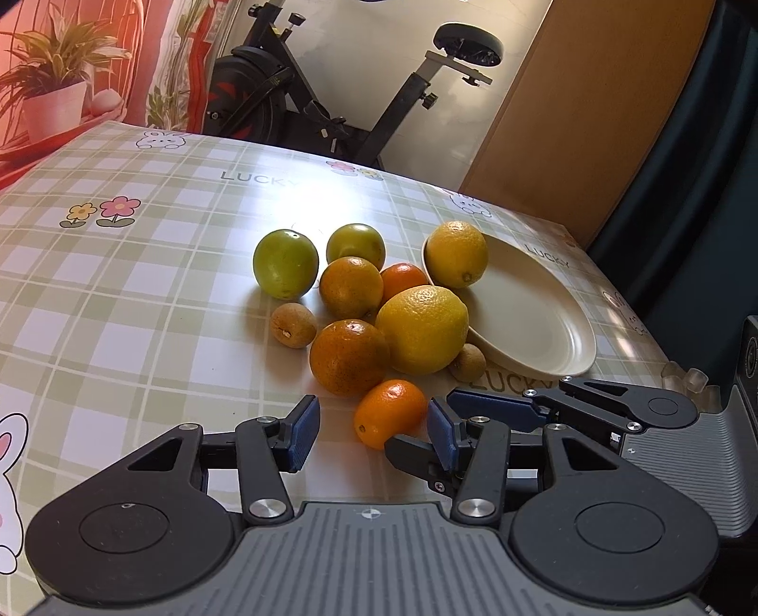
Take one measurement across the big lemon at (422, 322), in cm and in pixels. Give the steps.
Real size ≈ 5.1 cm
Edge pixels: (409, 288), (441, 368)
Size in the image = √((441 - 409)² + (368 - 288)²) = 86 px
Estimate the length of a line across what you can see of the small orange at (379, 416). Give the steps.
Real size ≈ 3.9 cm
Edge pixels: (356, 433), (420, 389)
Size in the image = √((420 - 356)² + (433 - 389)²) = 78 px
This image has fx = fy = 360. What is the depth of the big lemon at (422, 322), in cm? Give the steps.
Depth = focal length · real size / size in the image = 360 · 5.1 / 86 = 21.3 cm
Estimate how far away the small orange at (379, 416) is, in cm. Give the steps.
Depth = focal length · real size / size in the image = 360 · 3.9 / 78 = 18.0 cm
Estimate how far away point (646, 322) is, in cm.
48.9
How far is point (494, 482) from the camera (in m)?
0.068
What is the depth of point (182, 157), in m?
0.342
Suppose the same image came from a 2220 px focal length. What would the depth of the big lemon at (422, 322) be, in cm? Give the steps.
Depth = focal length · real size / size in the image = 2220 · 5.1 / 86 = 131.7 cm
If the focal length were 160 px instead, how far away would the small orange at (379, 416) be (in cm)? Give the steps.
Depth = focal length · real size / size in the image = 160 · 3.9 / 78 = 8.0 cm
